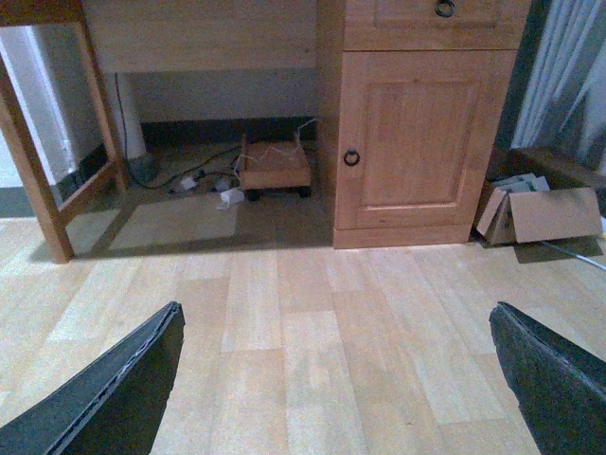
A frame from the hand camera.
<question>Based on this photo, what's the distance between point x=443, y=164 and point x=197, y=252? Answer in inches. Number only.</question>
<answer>28.9</answer>
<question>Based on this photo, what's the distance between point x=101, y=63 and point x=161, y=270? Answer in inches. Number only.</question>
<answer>27.1</answer>
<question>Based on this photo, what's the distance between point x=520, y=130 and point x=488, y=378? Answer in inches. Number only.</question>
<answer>39.8</answer>
